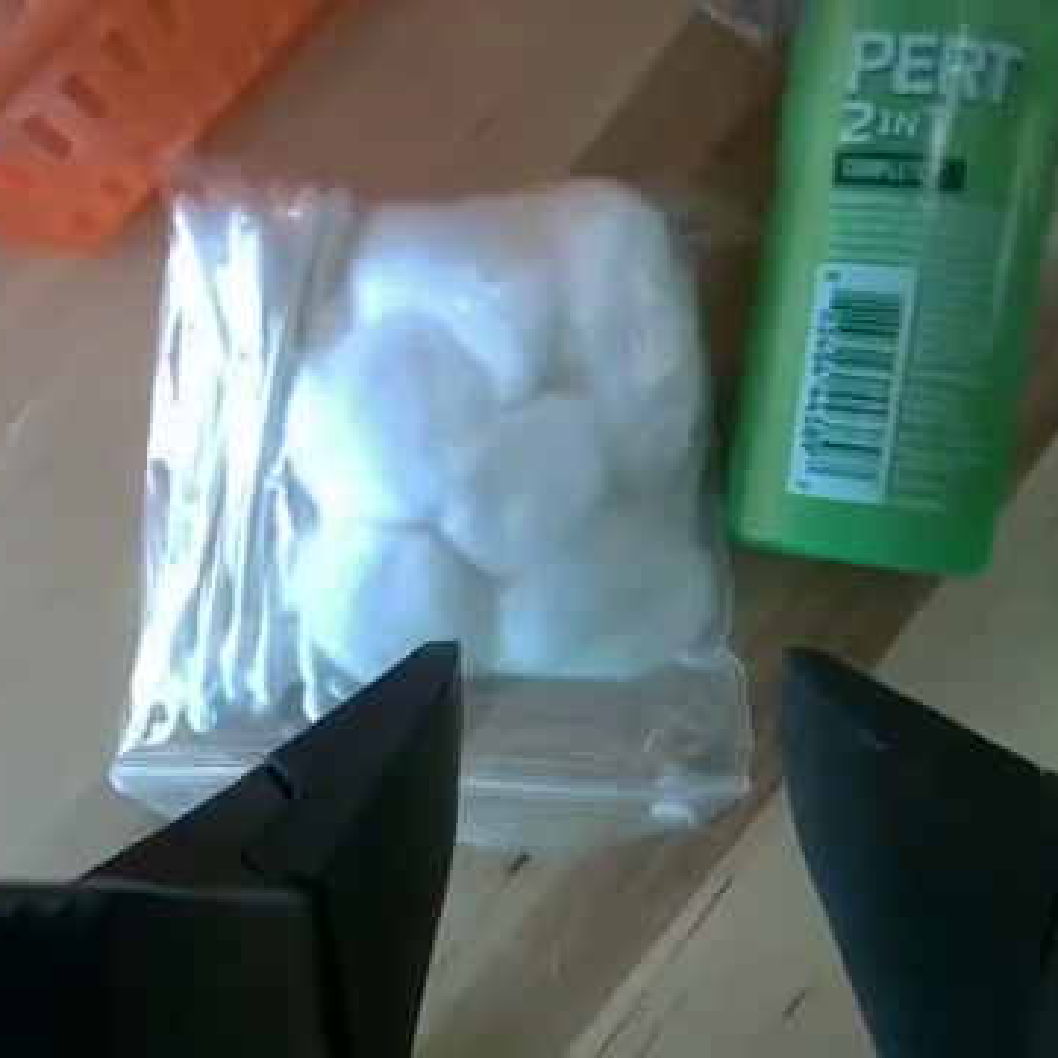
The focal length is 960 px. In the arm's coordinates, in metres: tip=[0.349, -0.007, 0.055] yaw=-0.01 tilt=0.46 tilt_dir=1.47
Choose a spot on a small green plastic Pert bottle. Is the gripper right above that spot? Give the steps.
Small green plastic Pert bottle: at (930, 101)
Spot straight below the gripper: (586, 687)
Error right in the image ~ 0.044 m
Error up in the image ~ 0.079 m
Image right, in the arm's axes = (cos(yaw), sin(yaw)) = (cos(-0.01), sin(-0.01)) = (1.000, -0.010)
Image up, in the arm's axes = (-sin(yaw), cos(yaw)) = (0.010, 1.000)
Move = error right * image right + error up * image up = 0.044 * (1.000, -0.010) + 0.079 * (0.010, 1.000) = (0.045, 0.079) m
Target = tip + move = (0.349, -0.007) + (0.045, 0.079) = (0.394, 0.072) m
Length of the move = sqrt(0.045**2 + 0.079**2) = 0.091 m
Lined up (within 0.02 m)? 0.091 >= 0.02, so no
